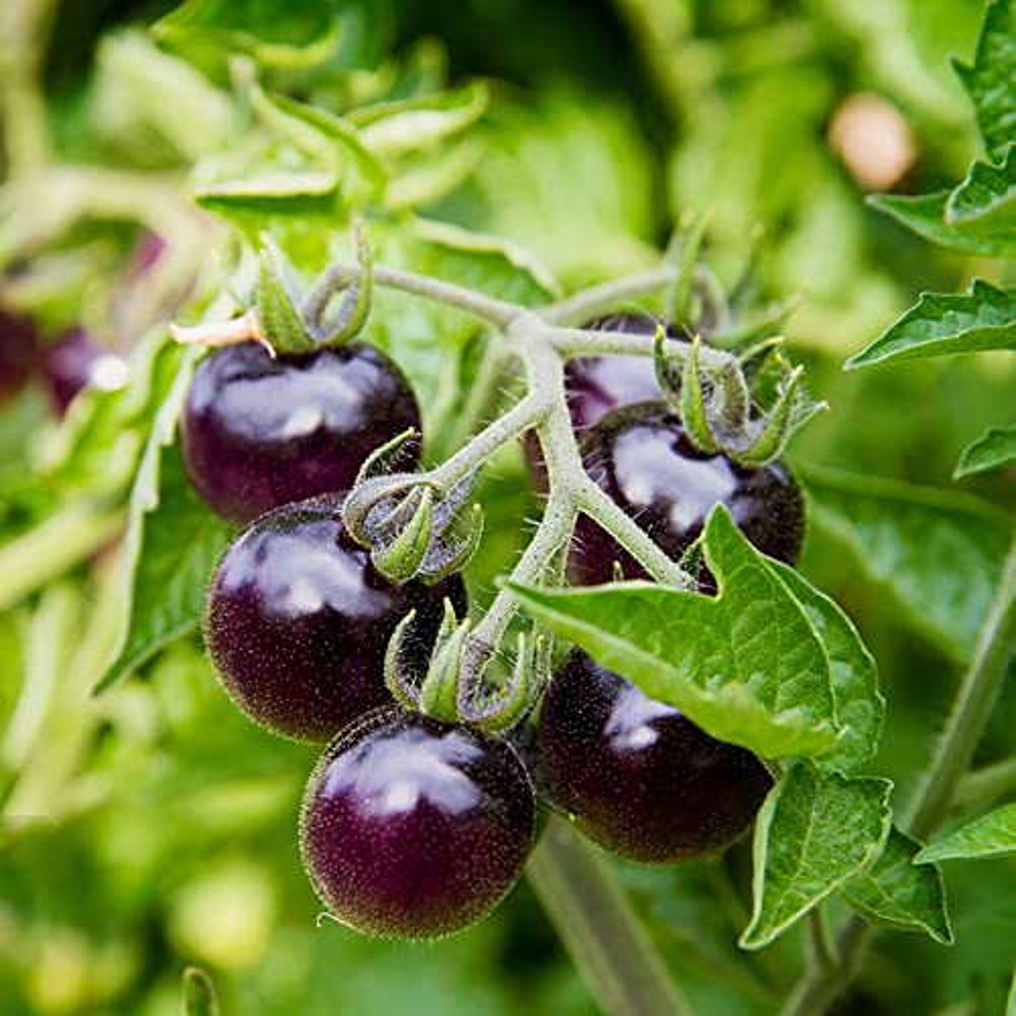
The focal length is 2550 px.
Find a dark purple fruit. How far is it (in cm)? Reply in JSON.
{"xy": [311, 620], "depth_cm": 28.9}
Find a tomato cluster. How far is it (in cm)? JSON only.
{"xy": [342, 618], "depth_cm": 28.9}
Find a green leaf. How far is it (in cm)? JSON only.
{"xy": [165, 543], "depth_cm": 34.5}
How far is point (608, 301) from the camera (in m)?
0.339
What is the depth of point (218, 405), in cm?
31.8
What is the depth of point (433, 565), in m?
0.292
